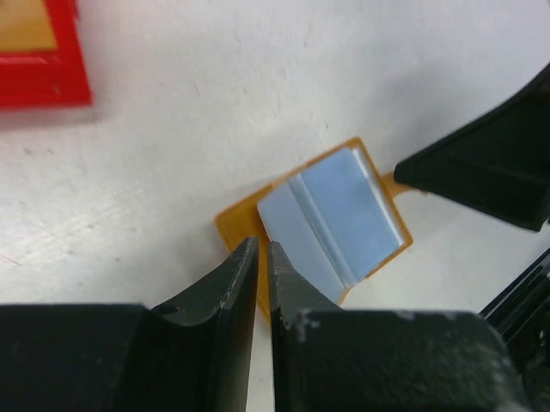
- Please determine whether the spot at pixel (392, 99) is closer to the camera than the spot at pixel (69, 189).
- No
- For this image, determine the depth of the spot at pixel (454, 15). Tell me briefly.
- That's 35.2 cm.
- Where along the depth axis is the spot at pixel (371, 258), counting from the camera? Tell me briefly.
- Close to 26.3 cm.
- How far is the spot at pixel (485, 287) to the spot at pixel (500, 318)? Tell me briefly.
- Straight line: 3.6 cm.
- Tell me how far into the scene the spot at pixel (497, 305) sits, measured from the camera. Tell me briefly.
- 33.1 cm or so.
